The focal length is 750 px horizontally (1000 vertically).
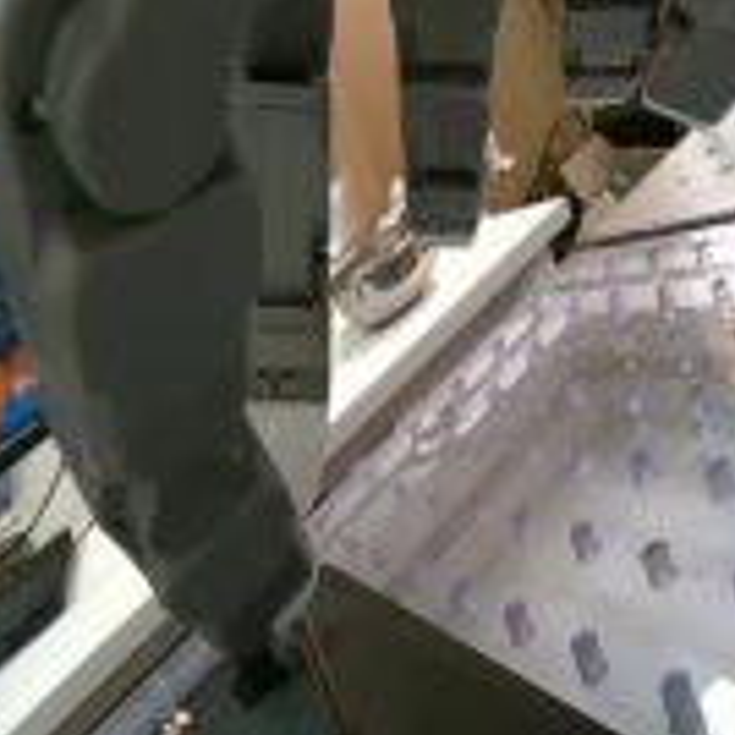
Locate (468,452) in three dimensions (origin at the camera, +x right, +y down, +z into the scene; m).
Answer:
(0.037, 0.023, 0.270)

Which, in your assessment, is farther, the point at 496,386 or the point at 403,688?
the point at 496,386

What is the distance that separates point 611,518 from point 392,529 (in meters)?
0.088

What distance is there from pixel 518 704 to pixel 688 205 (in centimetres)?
23.5

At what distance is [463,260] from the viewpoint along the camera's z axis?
2.502 feet

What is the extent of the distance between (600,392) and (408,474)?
0.076 meters

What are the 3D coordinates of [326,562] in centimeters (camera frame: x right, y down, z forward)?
(-1.5, 5.3, 26.9)

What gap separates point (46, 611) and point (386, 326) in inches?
14.24

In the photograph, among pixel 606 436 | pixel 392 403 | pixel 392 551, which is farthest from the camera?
pixel 392 403

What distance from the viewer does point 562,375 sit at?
27.2 cm

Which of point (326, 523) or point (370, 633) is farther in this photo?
point (326, 523)

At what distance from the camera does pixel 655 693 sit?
0.142 m

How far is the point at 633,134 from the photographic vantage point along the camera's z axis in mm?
2532

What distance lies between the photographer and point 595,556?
18.3 centimetres

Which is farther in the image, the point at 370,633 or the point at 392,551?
the point at 392,551

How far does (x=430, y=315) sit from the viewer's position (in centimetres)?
69.3

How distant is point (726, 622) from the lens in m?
0.144

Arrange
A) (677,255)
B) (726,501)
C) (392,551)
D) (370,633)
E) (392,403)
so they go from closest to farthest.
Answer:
(726,501) → (370,633) → (392,551) → (677,255) → (392,403)

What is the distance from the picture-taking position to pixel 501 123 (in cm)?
323.9

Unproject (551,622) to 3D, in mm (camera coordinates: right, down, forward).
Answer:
(43, 45, 175)

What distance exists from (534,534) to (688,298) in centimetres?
9.9

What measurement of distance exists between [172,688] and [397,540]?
0.089m

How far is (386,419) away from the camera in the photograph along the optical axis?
0.666 meters
